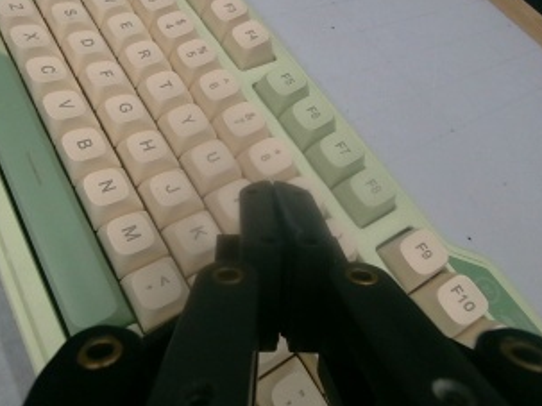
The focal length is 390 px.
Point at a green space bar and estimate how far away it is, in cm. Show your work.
Pixel: (81, 281)
Edges: (15, 202), (66, 178)
Apparent size = sqrt((66 - 15)^2 + (202 - 178)^2) = 56 px
Real size: about 1.7 cm
Distance from the camera = focal length * real size / apparent size = 390 * 1.7 / 56 = 11.8 cm
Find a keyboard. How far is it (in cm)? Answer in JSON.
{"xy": [129, 99], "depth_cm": 14.7}
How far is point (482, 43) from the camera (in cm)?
28.5
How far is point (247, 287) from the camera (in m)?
0.07
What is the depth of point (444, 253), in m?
0.13
